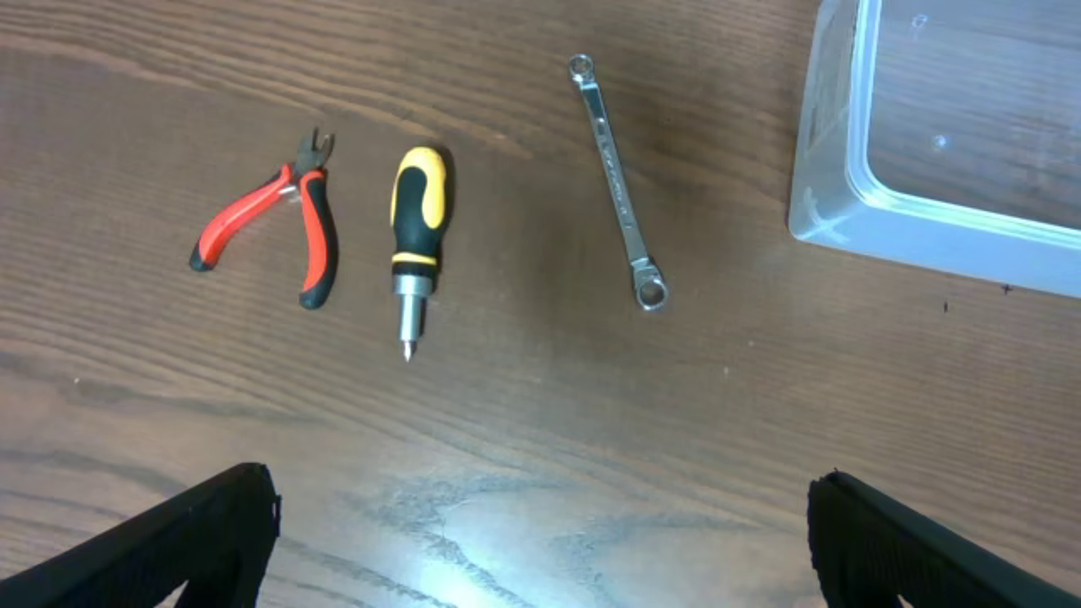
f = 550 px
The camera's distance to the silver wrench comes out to 0.32 m.
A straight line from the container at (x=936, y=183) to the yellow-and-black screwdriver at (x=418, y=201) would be 0.31 m long.
